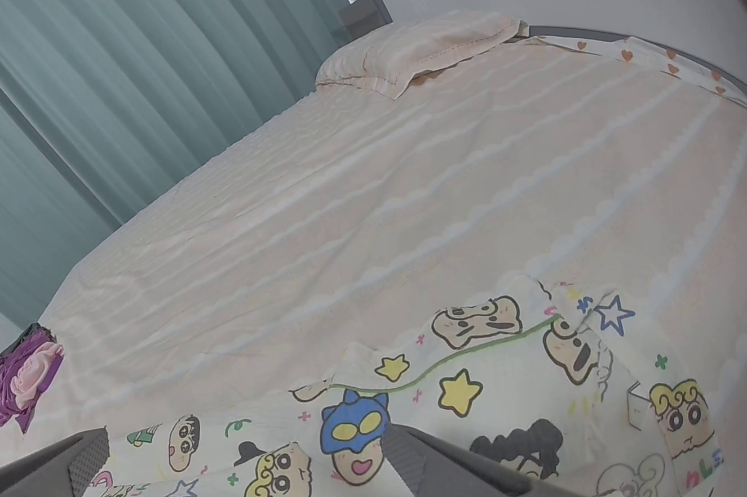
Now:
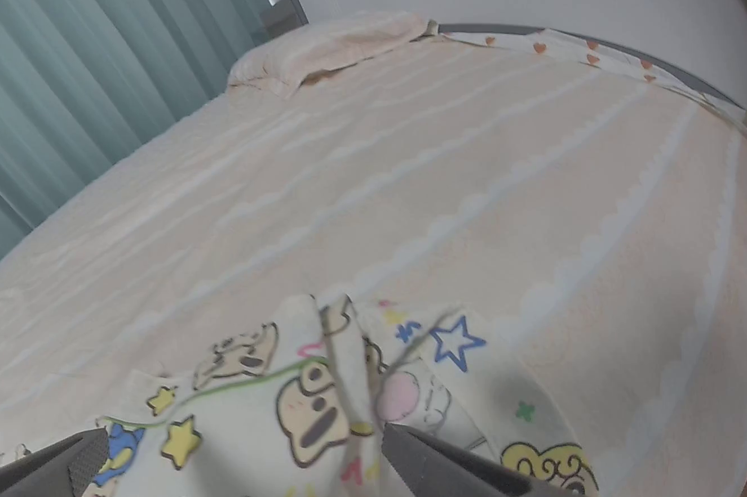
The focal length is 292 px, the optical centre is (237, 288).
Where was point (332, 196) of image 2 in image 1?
[484, 194]
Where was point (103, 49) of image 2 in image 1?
[188, 50]
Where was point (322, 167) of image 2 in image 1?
[465, 167]
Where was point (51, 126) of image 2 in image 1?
[139, 125]
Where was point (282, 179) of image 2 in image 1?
[427, 176]
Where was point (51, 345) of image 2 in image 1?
[193, 327]
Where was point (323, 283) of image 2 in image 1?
[499, 270]
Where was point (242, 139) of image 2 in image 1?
[363, 137]
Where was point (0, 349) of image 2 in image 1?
[119, 331]
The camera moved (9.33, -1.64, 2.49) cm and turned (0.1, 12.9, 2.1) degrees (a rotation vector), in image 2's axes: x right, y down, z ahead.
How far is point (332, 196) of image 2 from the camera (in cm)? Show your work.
Same point in image 1: (484, 194)
Lens distortion: too large to triangulate
Estimated depth ≈ 23.7 cm
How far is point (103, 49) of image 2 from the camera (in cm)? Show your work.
Same point in image 1: (188, 50)
Lens distortion: too large to triangulate
Estimated depth ≈ 105.3 cm
